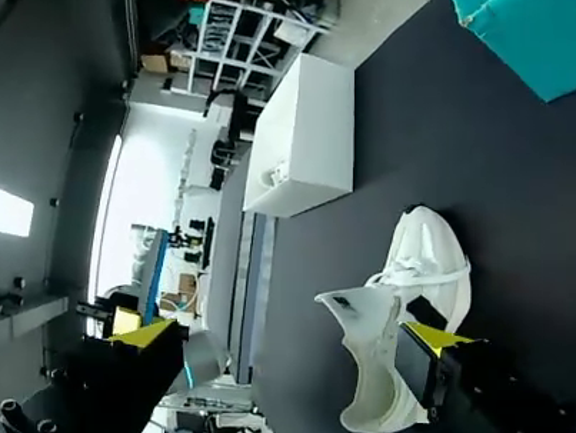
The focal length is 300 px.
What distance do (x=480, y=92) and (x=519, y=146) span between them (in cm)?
10.1

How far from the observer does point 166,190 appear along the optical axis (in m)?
4.209

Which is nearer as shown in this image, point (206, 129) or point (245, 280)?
point (245, 280)

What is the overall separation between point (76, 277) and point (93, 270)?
0.350 meters

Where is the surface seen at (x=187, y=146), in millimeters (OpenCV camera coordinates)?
(-1497, -1047, 4236)

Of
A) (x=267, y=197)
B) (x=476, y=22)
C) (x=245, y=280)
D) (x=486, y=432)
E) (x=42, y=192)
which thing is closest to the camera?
(x=486, y=432)

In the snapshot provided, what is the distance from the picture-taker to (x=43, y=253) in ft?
11.128

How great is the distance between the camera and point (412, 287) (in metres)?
0.306

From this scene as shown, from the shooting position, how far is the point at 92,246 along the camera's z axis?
12.902ft

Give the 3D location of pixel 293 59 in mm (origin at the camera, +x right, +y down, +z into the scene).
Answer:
(71, -2044, 3527)

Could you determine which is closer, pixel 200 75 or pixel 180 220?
pixel 180 220

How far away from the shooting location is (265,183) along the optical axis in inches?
33.63

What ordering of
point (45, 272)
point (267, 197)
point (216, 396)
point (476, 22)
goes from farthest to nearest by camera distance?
1. point (45, 272)
2. point (216, 396)
3. point (267, 197)
4. point (476, 22)

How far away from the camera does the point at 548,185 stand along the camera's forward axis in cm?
21.8

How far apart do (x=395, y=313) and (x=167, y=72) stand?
200.91 inches

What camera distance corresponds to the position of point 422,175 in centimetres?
41.1

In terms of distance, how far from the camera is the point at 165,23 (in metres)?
2.711

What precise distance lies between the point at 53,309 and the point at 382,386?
4.751 m

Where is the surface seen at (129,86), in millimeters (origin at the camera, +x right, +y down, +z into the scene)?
(-2675, -2187, 4208)

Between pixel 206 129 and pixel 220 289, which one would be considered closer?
pixel 220 289

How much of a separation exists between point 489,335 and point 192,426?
2.615m

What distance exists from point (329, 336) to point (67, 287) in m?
4.829

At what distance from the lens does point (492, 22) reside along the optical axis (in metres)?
0.150
